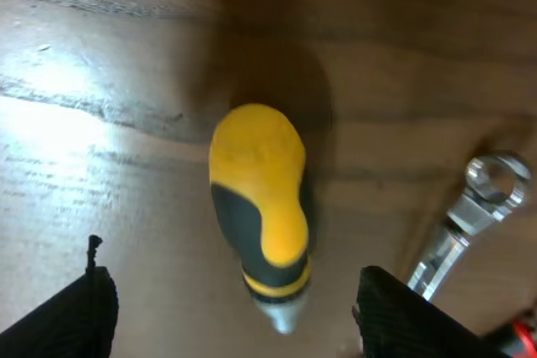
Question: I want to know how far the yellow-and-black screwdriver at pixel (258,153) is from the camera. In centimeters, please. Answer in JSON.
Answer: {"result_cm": 9.8}

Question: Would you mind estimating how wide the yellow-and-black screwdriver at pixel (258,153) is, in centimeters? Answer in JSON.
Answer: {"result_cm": 2.5}

